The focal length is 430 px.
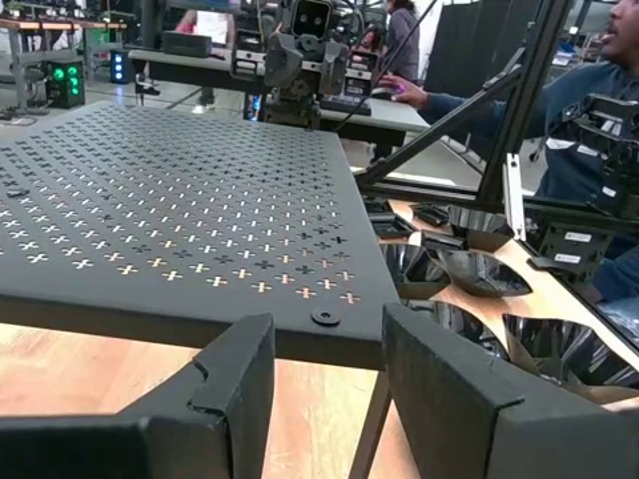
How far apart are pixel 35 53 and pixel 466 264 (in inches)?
205.55

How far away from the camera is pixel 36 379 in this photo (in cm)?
30.1

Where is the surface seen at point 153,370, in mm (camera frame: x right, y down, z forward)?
(-132, 105, 332)

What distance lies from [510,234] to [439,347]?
0.676 meters

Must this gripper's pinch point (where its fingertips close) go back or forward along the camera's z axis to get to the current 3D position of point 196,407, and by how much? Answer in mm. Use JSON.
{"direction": "back", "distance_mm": 52}

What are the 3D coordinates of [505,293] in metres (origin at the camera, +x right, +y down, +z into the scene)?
(0.210, 0.061, 0.506)

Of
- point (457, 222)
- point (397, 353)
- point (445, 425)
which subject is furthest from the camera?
point (457, 222)

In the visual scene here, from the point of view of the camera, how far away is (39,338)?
34.1 centimetres

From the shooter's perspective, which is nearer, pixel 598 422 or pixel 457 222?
pixel 598 422

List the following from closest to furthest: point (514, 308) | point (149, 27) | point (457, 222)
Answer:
point (514, 308)
point (457, 222)
point (149, 27)

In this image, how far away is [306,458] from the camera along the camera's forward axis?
282 millimetres

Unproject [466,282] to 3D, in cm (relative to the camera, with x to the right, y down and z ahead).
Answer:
(16.6, 5.0, 50.6)

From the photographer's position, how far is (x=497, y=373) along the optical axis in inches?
2.76

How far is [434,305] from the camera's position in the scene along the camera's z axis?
1.357 feet

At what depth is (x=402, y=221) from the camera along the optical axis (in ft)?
2.311

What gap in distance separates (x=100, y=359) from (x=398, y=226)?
0.479 metres

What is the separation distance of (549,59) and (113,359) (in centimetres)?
75.1

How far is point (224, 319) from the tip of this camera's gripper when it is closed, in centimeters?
2.7

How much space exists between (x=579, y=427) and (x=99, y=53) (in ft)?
20.000

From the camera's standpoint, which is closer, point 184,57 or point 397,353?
point 397,353

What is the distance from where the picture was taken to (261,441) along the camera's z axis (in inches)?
3.36

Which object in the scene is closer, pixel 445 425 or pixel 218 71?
pixel 445 425

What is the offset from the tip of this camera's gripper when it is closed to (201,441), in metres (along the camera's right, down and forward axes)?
(-0.015, 0.003, -0.061)

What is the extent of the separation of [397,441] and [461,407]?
10.67 inches

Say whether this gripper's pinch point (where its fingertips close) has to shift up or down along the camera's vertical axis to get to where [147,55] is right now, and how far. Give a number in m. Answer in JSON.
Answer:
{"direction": "up", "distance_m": 0.515}

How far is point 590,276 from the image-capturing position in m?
0.883

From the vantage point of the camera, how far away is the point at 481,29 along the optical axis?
3.559 meters
